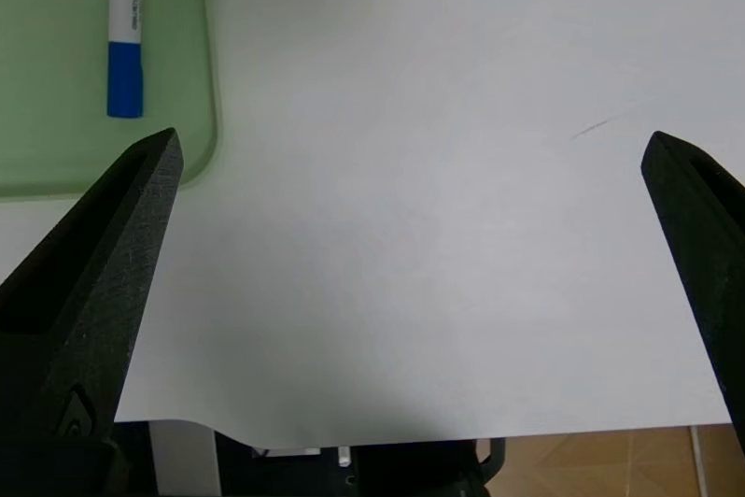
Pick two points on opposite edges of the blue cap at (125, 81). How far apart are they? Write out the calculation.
Real size ~ 3.7 cm
Edge pixels: (125, 43), (125, 117)
Size in the image = 117 - 43 = 74 px
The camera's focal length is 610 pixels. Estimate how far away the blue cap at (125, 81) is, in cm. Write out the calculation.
Distance from the camera = focal length * real size / size in the image = 610 * 3.7 / 74 = 30.5 cm
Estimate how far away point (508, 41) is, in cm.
32.1
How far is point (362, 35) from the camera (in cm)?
31.9
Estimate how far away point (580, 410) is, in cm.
37.1
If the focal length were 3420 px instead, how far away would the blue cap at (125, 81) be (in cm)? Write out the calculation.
Distance from the camera = focal length * real size / size in the image = 3420 * 3.7 / 74 = 171.0 cm
